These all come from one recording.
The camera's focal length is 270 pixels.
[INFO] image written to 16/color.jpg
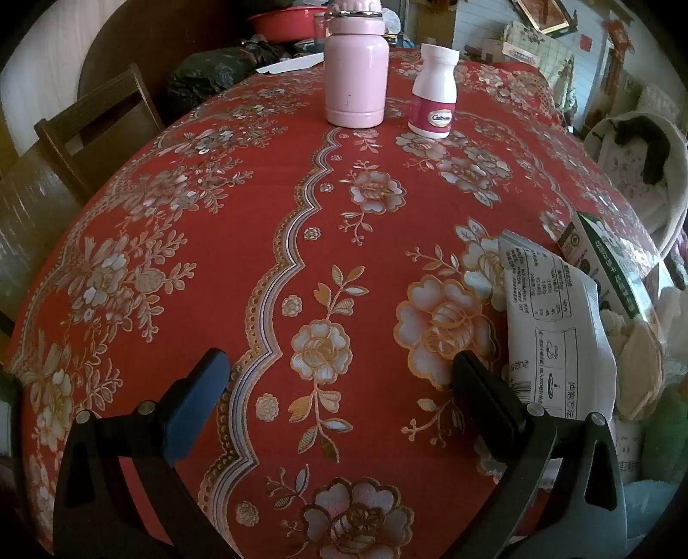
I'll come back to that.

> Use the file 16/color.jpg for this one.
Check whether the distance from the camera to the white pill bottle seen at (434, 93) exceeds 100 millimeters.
yes
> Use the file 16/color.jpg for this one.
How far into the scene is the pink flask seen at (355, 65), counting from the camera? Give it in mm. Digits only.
194
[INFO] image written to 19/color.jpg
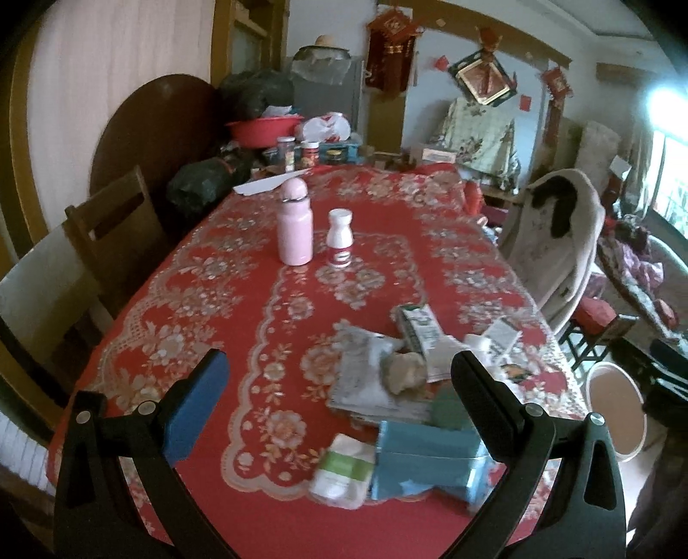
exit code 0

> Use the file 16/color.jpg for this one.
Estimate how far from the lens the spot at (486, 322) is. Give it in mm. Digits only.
124
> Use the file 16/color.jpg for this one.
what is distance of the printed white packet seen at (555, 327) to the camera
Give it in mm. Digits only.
87
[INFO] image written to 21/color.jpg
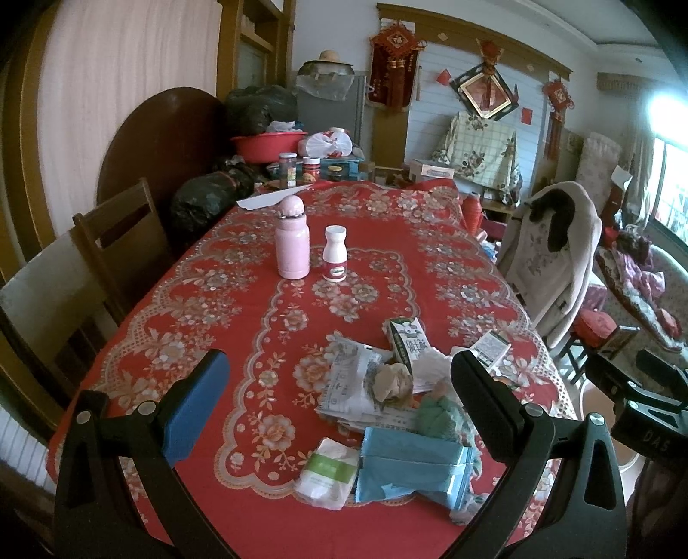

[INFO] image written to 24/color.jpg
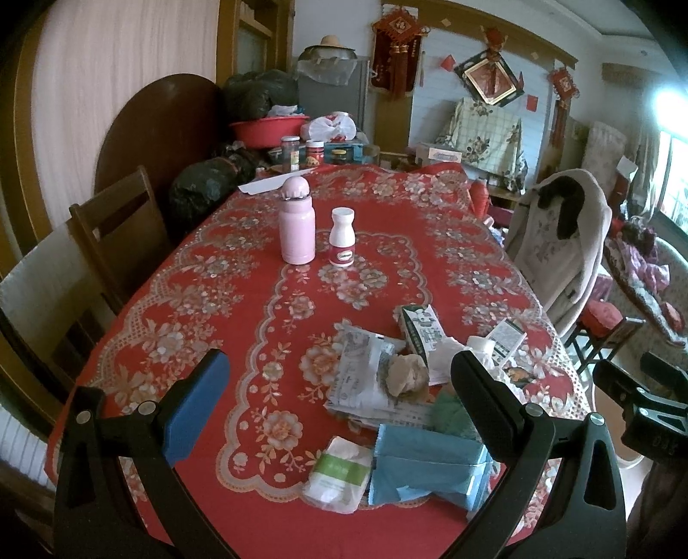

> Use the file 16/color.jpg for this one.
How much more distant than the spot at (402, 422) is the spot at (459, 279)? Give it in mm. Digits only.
42
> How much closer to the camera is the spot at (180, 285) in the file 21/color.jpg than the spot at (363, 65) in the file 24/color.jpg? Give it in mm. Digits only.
983
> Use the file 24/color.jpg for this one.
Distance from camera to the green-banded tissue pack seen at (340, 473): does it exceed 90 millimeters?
yes
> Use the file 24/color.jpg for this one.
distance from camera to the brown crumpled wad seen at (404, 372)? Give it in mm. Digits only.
269
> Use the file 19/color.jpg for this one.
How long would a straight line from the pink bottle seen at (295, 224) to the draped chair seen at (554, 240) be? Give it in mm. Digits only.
927
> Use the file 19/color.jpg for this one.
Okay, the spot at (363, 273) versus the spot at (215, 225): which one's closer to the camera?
spot at (363, 273)
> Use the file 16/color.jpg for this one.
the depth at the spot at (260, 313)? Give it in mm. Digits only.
129
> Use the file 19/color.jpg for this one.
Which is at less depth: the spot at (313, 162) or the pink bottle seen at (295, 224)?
pink bottle seen at (295, 224)
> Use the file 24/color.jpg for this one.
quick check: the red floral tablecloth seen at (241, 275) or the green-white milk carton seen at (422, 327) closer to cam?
green-white milk carton
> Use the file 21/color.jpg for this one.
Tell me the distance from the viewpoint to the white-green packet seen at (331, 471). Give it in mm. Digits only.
225
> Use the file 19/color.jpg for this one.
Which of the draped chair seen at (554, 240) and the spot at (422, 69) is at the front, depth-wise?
draped chair seen at (554, 240)
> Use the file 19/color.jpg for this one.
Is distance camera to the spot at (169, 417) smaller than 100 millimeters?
yes
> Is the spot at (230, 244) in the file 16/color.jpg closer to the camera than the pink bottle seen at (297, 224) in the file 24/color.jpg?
yes
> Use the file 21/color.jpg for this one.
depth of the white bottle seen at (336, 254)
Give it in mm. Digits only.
509
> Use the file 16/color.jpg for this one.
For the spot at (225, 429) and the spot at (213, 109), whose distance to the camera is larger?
spot at (213, 109)
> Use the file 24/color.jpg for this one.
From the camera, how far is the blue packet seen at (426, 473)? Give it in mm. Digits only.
189
